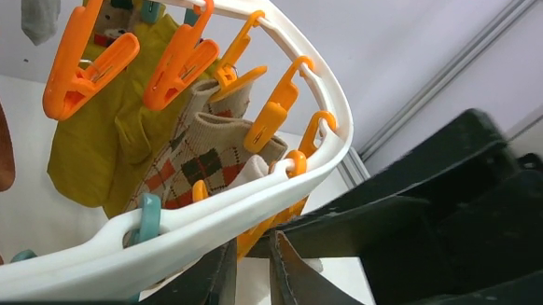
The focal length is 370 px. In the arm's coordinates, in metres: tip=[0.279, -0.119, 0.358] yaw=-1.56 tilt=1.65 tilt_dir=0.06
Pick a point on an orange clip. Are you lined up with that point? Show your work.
Orange clip: at (187, 57)
Where the gripper would land, going straight down: (251, 240)
Offset right in the picture ~ -0.046 m
Offset up in the picture ~ 0.118 m
Picture right, in the arm's axes = (cos(yaw), sin(yaw)) = (cos(-1.56), sin(-1.56)) = (0.011, -1.000)
Picture up, in the arm's axes = (-sin(yaw), cos(yaw)) = (1.000, 0.011)
Move = offset right * picture right + offset up * picture up = -0.046 * (0.011, -1.000) + 0.118 * (1.000, 0.011) = (0.117, 0.047) m
New position = tip + move = (0.279, -0.119) + (0.117, 0.047) = (0.396, -0.072) m
Length of the move = sqrt(0.117**2 + 0.047**2) = 0.126 m
Lined up (within 0.02 m)? 0.126 >= 0.02, so no
